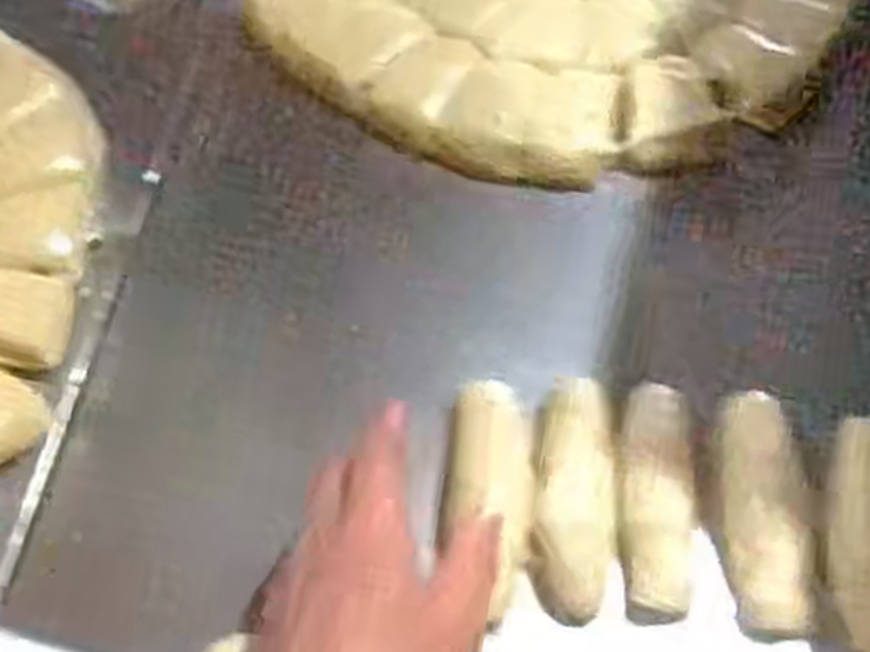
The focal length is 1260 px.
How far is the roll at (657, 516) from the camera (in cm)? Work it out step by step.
Edge pixels: (657, 383), (657, 621)
Physical span ≈ 10.5 cm
Span in the image = 621 - 383 = 238 px
Distance = focal length × physical span / span in the image = 1260 × 10.5 / 238 = 55.6 cm
